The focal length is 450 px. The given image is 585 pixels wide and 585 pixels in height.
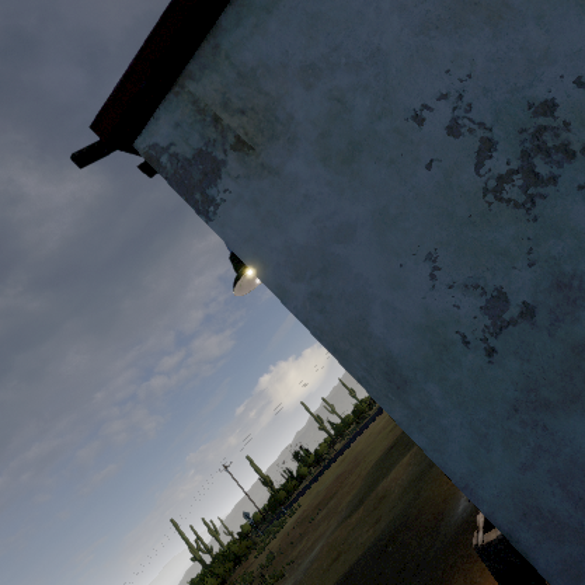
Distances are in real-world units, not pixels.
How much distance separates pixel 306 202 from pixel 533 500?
5.61 feet

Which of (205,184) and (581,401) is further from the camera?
(205,184)

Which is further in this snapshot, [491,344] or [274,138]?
[274,138]

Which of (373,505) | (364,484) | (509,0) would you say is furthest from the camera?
(364,484)

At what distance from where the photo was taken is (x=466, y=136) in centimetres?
194

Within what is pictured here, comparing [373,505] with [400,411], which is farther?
[373,505]

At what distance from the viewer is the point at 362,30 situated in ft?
6.88

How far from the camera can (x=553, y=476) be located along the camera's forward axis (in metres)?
1.92

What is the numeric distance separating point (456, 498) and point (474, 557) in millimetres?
2216

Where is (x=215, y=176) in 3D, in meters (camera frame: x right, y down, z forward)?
(-0.43, -0.66, 2.51)

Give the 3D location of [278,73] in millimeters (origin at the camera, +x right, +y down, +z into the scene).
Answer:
(-72, -1173, 2305)

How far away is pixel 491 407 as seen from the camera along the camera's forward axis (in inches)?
78.7

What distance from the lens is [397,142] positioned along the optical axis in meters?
2.07

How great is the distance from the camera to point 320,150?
7.35 ft

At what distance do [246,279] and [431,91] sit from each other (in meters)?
2.35

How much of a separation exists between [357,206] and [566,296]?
40.1 inches

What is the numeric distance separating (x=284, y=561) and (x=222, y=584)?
48.0ft

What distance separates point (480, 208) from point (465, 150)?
28 centimetres

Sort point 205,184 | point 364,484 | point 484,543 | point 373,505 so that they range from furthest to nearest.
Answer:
point 364,484 > point 373,505 > point 205,184 > point 484,543

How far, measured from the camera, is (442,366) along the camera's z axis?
207cm

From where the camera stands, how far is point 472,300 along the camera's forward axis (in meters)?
1.99

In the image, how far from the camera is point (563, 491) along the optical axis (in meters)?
1.91

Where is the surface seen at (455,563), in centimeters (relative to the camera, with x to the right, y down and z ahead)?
(197, 320, 556)
